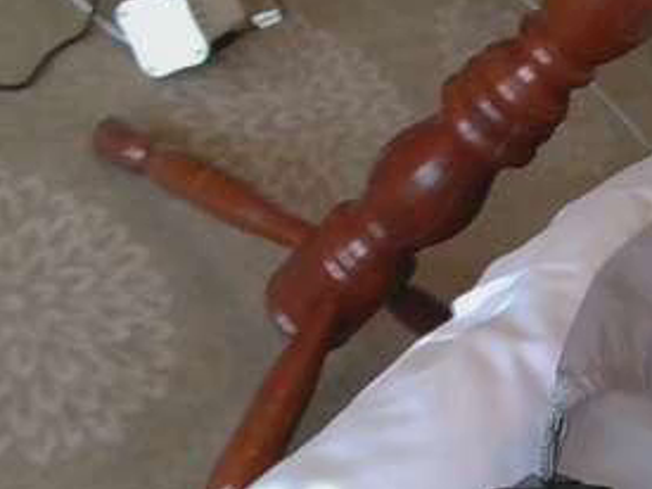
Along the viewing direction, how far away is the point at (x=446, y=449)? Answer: about 0.32 meters
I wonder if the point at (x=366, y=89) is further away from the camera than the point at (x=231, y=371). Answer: yes
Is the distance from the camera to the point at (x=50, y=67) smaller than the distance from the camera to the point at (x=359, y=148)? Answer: yes
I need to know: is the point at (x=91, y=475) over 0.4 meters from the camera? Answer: yes
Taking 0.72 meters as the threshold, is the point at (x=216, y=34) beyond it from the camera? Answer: yes
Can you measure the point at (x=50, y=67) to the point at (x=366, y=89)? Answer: about 0.51 meters
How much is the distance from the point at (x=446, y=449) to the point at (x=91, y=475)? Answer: about 0.69 meters
